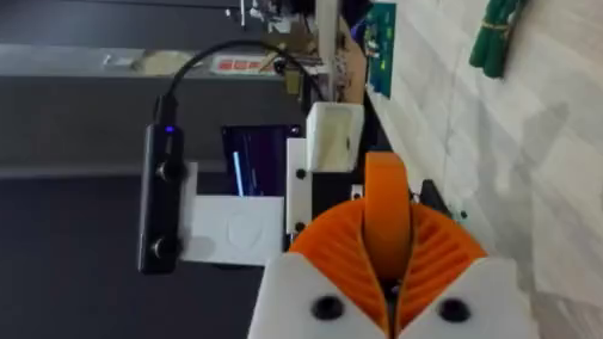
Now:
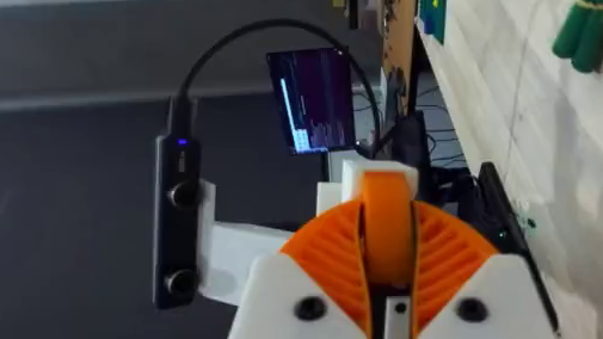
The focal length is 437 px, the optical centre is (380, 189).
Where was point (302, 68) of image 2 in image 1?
[256, 144]
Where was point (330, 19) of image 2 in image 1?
[283, 106]
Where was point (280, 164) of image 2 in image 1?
hidden
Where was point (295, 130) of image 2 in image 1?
hidden
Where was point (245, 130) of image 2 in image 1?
hidden
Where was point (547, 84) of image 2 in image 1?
[469, 99]
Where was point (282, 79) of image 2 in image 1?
[235, 152]
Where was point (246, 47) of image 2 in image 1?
[199, 127]
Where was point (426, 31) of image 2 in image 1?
[375, 91]
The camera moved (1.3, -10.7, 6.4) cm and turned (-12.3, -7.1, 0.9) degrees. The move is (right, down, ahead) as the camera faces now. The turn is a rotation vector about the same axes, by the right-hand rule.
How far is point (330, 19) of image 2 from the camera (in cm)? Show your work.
Same point in image 1: (283, 106)
Lens distortion: small
Without the rotation = (283, 106) rotated by (12.3, 7.1, -0.9) degrees = (332, 7)
Parallax in y = 7 - 19 = -12 px
Pixels from centre = 7 - 189 = -182 px
Depth = (focal length * move down - pixels from centre * move ahead) / parallax = (437 * (-10.7) - (-182) * 6.4) / (-12) = (-4675.9 - (-1164.8)) / (-12) = -3511.1 / (-12) = 292.6 cm
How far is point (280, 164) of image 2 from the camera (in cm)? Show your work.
Same point in image 1: hidden, so can't triangulate
Estimated depth ~ 257.8 cm
